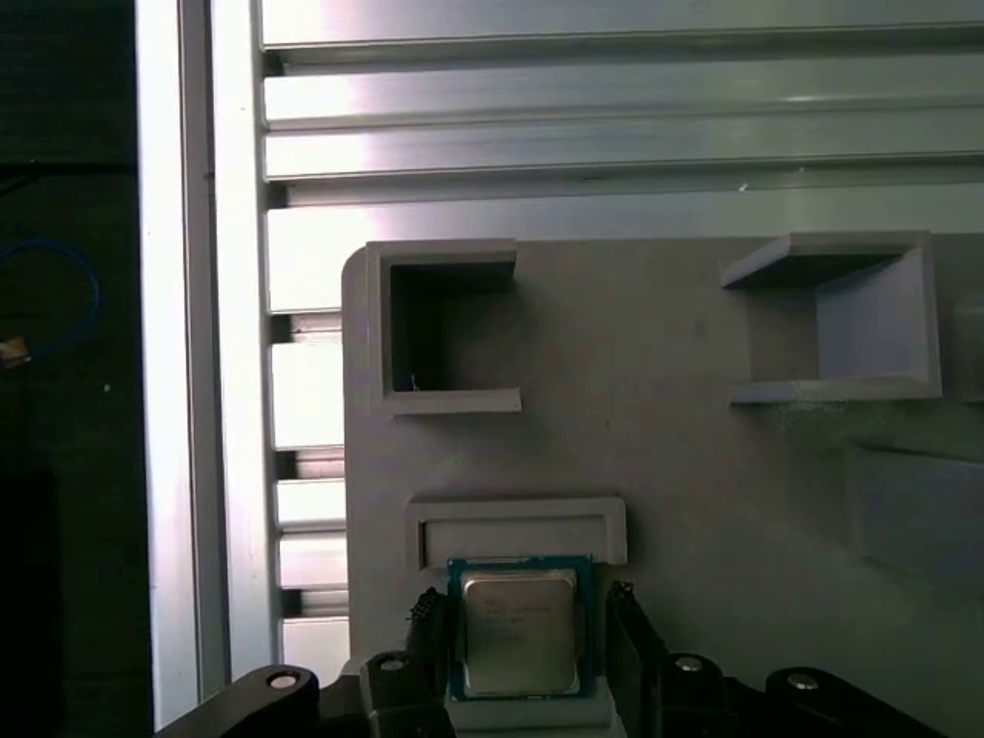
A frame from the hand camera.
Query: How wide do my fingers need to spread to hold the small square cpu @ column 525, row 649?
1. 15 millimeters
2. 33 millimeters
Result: 2
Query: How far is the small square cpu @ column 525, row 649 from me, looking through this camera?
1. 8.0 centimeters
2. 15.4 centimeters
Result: 2
